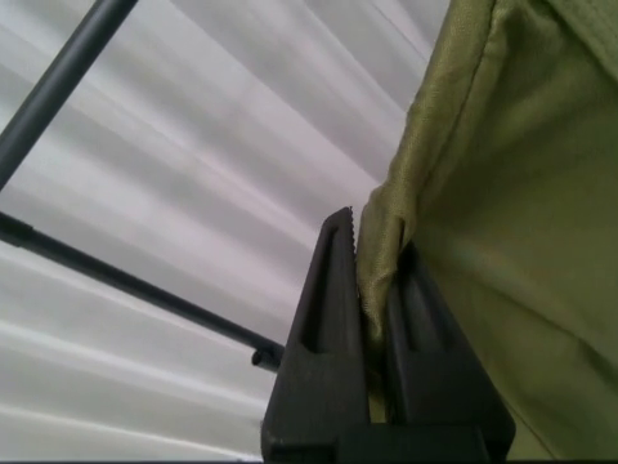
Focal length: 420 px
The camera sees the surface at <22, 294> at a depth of 39.4 in.
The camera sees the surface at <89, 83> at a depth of 34.6 in.
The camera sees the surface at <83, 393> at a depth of 45.9 in.
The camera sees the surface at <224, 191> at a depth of 43.9 in.
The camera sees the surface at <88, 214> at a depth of 39.9 in.
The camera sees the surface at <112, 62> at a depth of 35.2 in.
